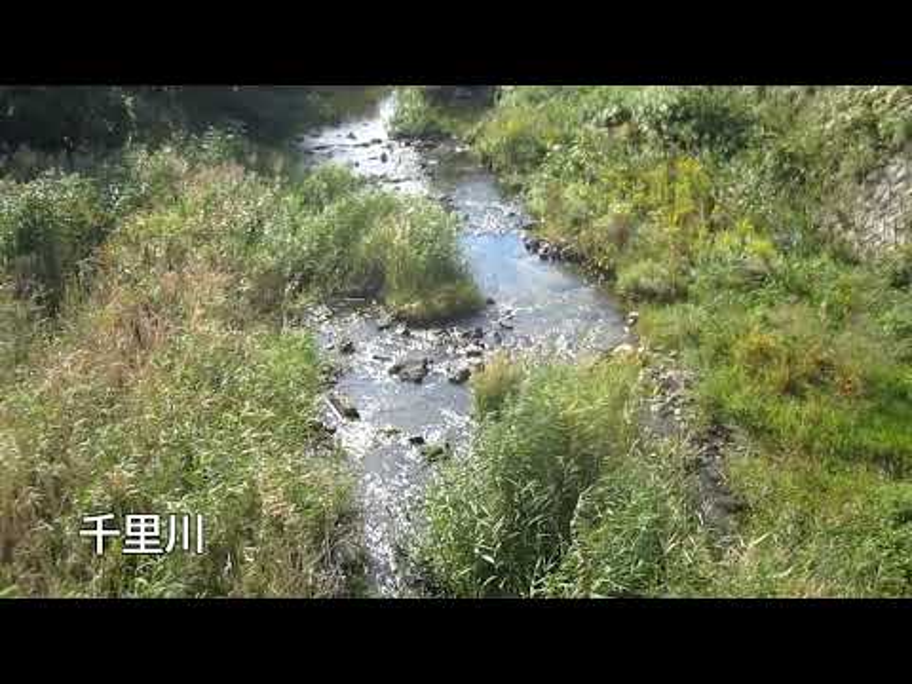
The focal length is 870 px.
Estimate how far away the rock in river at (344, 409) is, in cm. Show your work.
Edges: (328, 397), (359, 418)
Actual span ≈ 41.9 cm
Span in the image = √((359 - 328)² + (418 - 397)²) = 37 px
Depth = focal length · actual span / span in the image = 870 · 41.9 / 37 = 985.2 cm
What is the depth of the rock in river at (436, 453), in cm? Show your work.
Edges: (421, 454), (449, 447)
Actual span ≈ 29.8 cm
Span in the image = √((449 - 421)² + (454 - 447)²) = 29 px
Depth = focal length · actual span / span in the image = 870 · 29.8 / 29 = 894.0 cm
